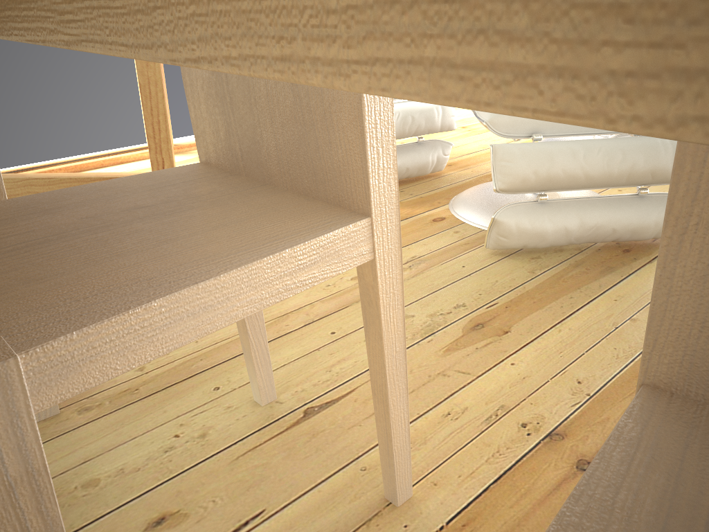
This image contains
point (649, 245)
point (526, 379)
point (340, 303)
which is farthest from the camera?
point (649, 245)

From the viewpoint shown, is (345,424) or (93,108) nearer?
(345,424)

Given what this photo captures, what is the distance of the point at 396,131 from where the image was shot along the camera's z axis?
7.00 ft

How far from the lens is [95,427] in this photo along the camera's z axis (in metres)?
1.02

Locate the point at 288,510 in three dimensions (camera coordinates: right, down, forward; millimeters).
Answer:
(-91, 362, 847)

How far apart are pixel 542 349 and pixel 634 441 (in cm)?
93

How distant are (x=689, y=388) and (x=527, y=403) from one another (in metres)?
0.74

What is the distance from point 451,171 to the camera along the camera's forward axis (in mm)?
2451

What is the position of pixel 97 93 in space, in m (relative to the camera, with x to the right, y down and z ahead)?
(-0.86, -0.52, 2.05)

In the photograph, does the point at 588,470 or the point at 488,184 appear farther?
the point at 488,184

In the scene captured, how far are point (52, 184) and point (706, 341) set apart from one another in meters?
2.24

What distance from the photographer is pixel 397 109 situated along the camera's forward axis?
213 cm

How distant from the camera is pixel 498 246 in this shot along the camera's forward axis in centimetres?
163

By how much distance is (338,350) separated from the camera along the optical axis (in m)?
1.23

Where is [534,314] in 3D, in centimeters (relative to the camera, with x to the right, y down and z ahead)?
(39, 15, 135)

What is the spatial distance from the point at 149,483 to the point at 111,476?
0.06 metres

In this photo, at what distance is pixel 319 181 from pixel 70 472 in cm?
61

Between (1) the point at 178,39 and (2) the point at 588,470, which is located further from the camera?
(2) the point at 588,470

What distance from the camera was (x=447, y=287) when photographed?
1482mm

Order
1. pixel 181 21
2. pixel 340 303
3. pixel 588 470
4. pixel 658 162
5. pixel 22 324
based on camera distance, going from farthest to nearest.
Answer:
pixel 658 162
pixel 340 303
pixel 22 324
pixel 588 470
pixel 181 21

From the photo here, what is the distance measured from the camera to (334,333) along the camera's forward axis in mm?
1289

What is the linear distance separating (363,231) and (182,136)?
242 centimetres

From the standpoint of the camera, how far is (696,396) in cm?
35
